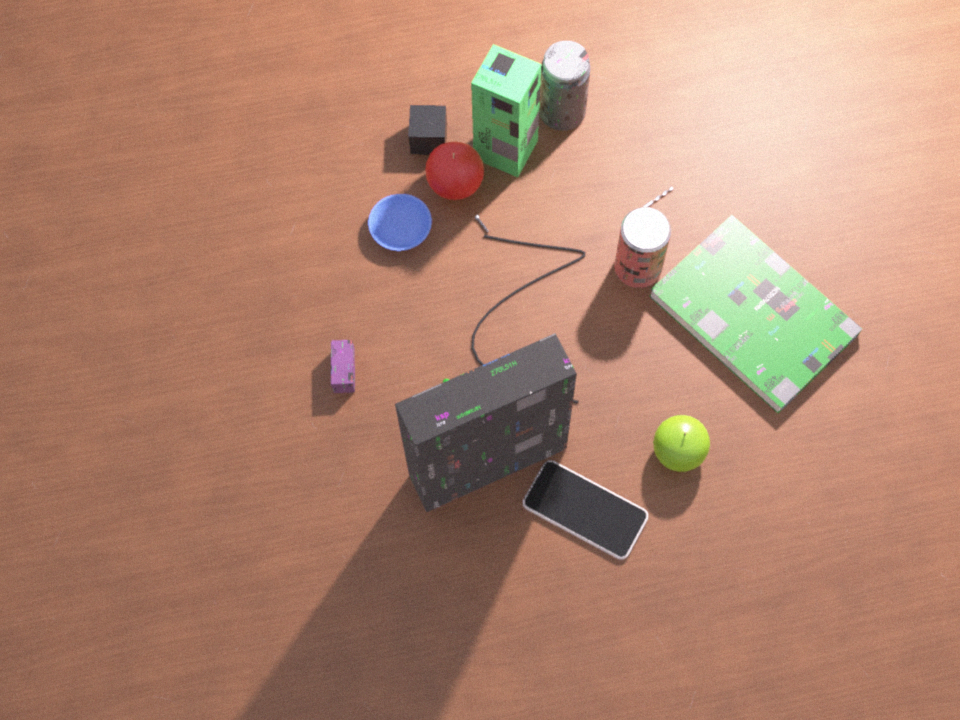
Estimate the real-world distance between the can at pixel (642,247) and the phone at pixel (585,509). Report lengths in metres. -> 0.3 meters
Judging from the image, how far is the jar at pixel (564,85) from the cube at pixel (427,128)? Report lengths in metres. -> 0.2 meters
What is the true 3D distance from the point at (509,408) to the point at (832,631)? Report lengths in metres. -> 0.5 meters
